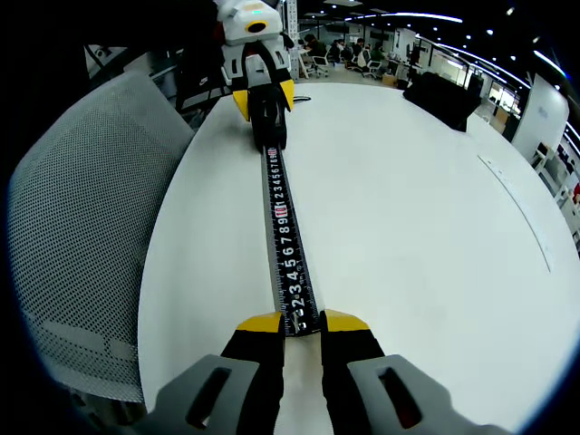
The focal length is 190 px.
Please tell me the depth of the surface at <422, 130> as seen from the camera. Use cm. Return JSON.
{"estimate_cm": 30.6}
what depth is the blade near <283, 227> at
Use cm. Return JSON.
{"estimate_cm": 16.1}
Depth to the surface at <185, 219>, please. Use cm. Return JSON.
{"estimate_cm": 18.5}
